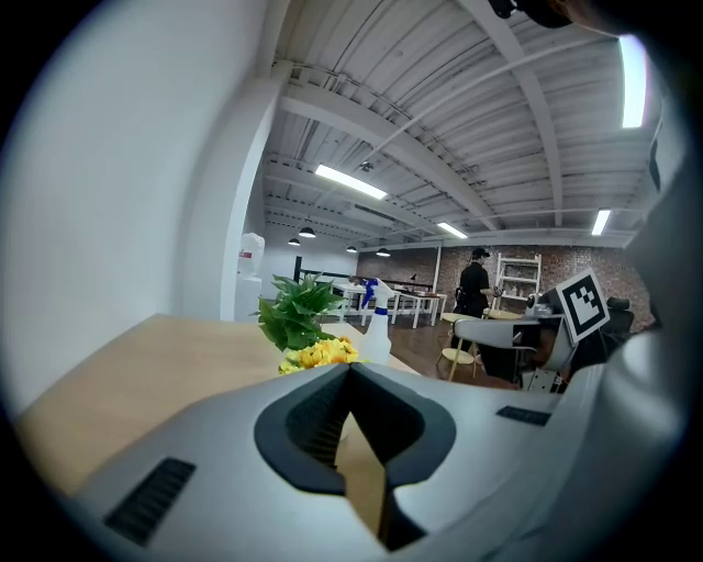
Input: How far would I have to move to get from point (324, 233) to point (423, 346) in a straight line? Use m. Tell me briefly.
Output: Going straight from point (324, 233) to point (423, 346) covers 4.053 m.
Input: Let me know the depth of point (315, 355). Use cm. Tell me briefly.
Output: The z-distance from the camera to point (315, 355) is 28.7 cm.
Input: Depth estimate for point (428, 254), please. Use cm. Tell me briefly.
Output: The distance from the camera to point (428, 254) is 460.5 cm.
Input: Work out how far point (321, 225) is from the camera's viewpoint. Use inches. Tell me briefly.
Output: Relative to the camera, point (321, 225) sits at a depth of 192.8 in.
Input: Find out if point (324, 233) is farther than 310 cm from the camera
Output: Yes.
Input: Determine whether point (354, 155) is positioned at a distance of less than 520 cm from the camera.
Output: Yes.
